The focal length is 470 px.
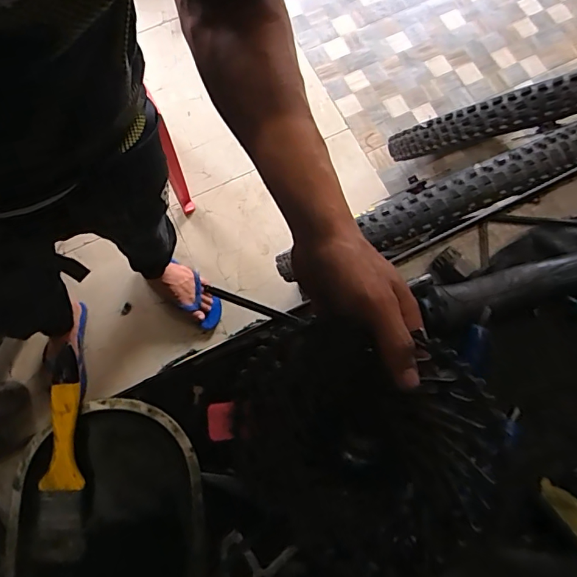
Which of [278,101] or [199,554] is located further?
[199,554]

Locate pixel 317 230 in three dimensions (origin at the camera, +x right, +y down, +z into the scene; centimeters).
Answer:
(2.0, -4.4, 35.0)

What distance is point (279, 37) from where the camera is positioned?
0.360 meters

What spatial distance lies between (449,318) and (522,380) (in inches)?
3.52

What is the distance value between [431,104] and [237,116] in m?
1.224

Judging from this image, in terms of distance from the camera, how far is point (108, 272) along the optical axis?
126.3 cm

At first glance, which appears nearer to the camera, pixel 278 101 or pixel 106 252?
pixel 278 101

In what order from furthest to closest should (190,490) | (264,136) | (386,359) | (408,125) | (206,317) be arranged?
(408,125), (206,317), (190,490), (264,136), (386,359)

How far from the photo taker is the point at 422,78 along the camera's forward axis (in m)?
1.450

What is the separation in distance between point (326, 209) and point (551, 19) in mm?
1599

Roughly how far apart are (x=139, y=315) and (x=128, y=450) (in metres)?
0.886

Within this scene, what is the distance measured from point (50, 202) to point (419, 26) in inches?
56.50

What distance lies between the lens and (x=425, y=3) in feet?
4.712

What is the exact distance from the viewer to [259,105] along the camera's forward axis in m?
0.365

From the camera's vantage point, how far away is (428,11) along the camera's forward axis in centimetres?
146.9

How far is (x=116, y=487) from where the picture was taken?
434 mm

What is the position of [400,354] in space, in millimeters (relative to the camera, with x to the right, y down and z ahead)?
(71, 40, 327)

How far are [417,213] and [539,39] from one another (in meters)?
1.169

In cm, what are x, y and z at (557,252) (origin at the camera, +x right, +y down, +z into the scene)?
(25.1, -3.8, 47.6)

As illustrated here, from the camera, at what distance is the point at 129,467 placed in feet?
1.429

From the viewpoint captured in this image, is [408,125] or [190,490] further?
[408,125]

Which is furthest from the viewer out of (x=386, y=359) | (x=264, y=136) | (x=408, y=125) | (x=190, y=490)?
(x=408, y=125)

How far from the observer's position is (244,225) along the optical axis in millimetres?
1312
